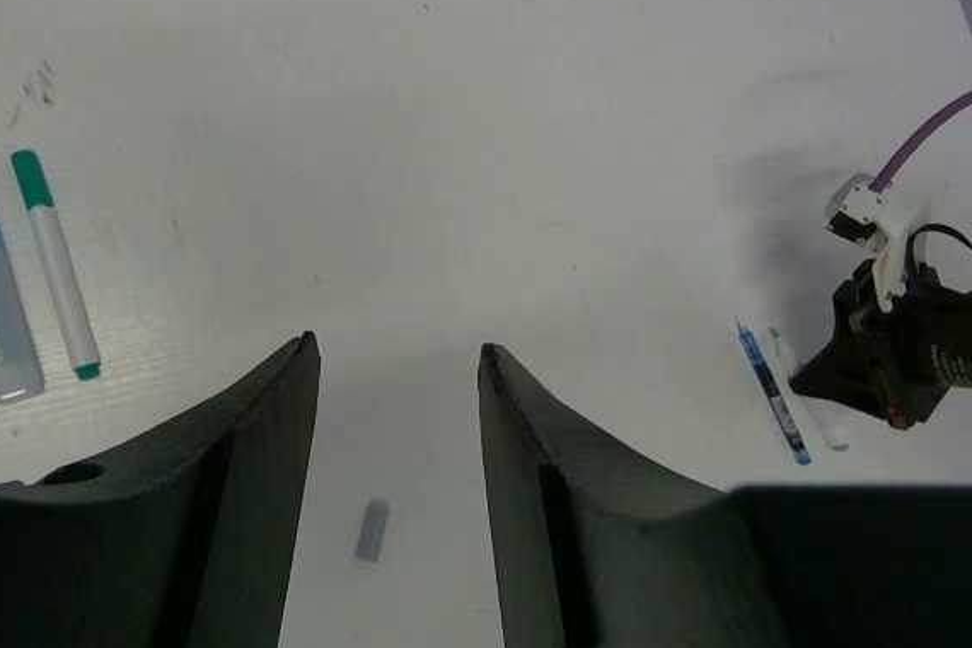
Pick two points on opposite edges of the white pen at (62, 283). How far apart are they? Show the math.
Actual size ≈ 12.7 cm
Endpoints: (23, 151), (90, 378)
Size in the image = √((90 - 23)² + (378 - 151)²) = 237 px
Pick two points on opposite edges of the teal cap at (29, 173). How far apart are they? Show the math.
Actual size ≈ 3.1 cm
Endpoints: (22, 151), (40, 206)
Size in the image = √((40 - 22)² + (206 - 151)²) = 58 px
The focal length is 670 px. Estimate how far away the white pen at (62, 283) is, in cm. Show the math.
Distance = focal length · actual size / size in the image = 670 · 12.7 / 237 = 35.9 cm
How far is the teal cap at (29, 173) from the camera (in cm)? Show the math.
Distance = focal length · actual size / size in the image = 670 · 3.1 / 58 = 35.8 cm
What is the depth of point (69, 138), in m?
0.366
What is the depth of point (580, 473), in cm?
7.8
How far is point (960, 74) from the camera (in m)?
0.665
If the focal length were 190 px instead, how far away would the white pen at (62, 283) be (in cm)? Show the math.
Distance = focal length · actual size / size in the image = 190 · 12.7 / 237 = 10.2 cm
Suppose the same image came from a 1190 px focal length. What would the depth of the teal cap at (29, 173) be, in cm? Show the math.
Distance = focal length · actual size / size in the image = 1190 · 3.1 / 58 = 63.6 cm
